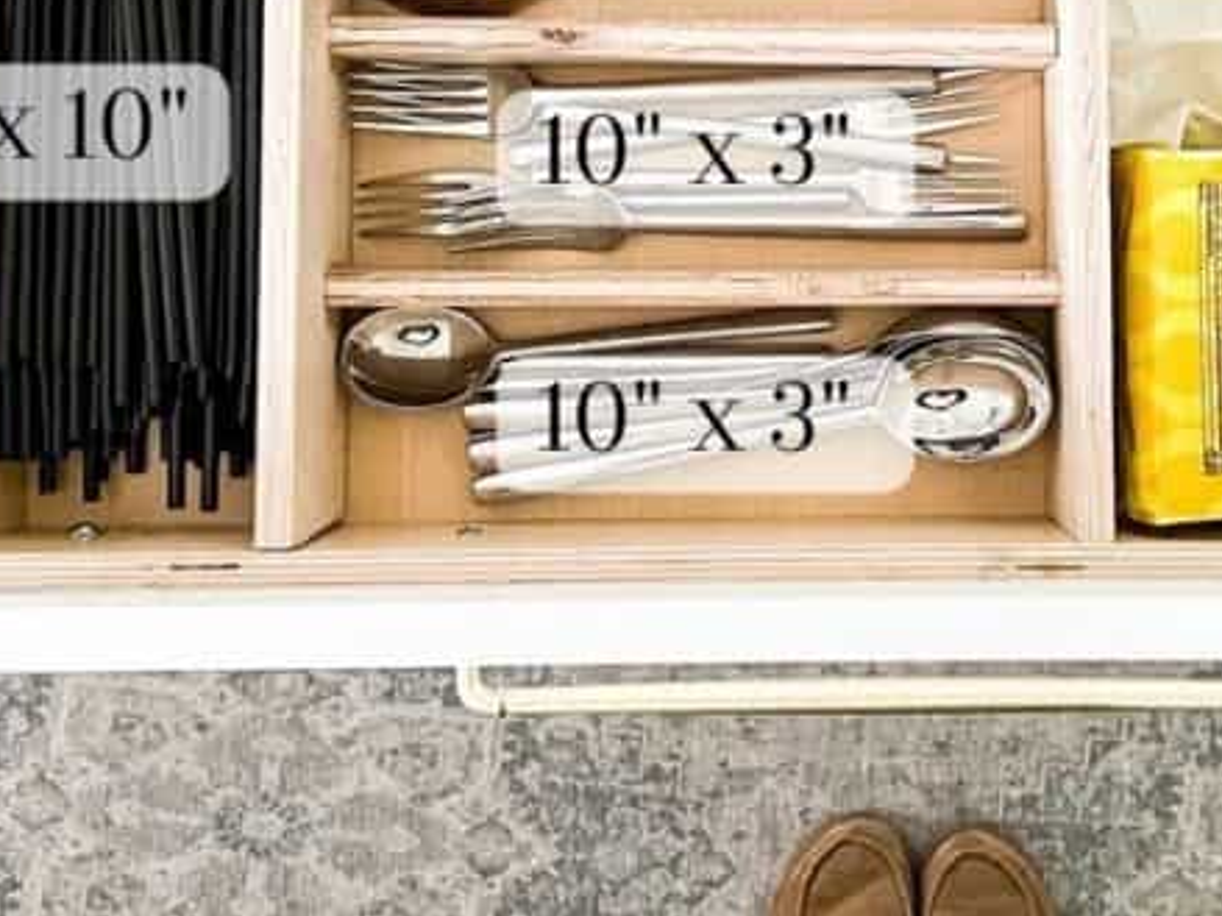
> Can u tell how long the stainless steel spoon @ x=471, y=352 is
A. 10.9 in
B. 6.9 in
B
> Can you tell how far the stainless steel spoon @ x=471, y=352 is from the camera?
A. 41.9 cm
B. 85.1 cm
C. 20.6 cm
B
